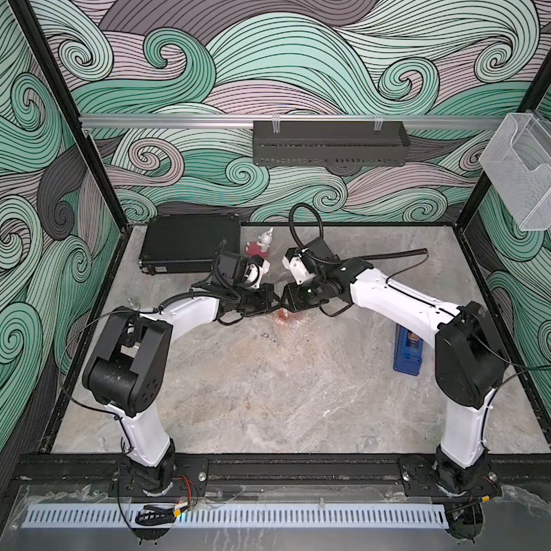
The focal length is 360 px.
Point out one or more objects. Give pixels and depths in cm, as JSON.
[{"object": "white slotted cable duct", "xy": [35, 515], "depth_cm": 70.9}, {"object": "black base rail", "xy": [36, 476], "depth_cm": 76.1}, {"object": "black hard case", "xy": [169, 245], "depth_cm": 116.3}]
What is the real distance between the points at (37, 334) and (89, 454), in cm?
30.0
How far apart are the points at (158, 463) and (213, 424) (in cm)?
19.6
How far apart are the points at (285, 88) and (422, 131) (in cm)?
41.7
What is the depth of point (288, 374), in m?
0.897
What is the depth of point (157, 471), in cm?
63.9
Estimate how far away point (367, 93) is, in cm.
93.3
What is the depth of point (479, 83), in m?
0.909
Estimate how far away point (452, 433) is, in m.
0.611
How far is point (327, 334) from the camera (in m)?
0.968
